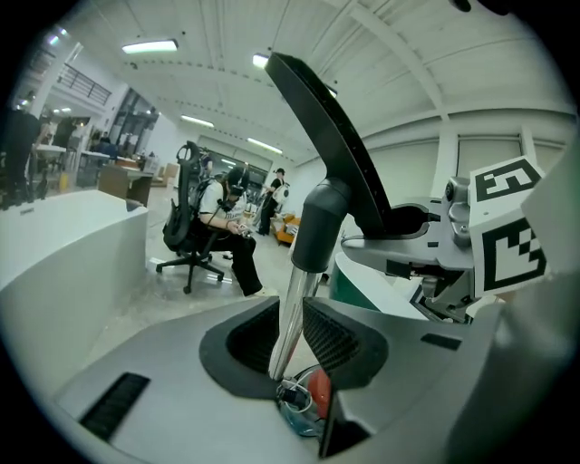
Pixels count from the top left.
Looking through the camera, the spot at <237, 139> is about 4.27 metres away.
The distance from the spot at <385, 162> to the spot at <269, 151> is 4.00 metres.
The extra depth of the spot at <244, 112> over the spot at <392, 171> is 1.18 metres.
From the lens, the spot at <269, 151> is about 4.60 metres away.
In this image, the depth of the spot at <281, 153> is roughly 4.64 metres.
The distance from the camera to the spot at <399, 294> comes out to 1.05 metres.
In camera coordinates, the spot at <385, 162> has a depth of 1.91 metres.
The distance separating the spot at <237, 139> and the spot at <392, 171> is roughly 4.96 metres.
